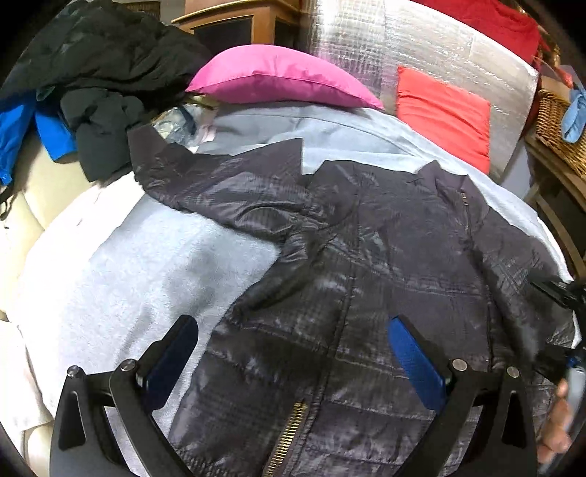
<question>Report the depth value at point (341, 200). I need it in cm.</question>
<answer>24.7</answer>
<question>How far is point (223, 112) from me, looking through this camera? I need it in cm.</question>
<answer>45.3</answer>
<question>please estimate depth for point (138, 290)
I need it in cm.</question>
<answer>19.4</answer>
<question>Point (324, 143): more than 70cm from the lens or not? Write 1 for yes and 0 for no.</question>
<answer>0</answer>
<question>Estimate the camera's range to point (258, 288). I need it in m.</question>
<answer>0.174</answer>
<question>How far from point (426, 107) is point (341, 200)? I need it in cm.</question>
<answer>68.3</answer>
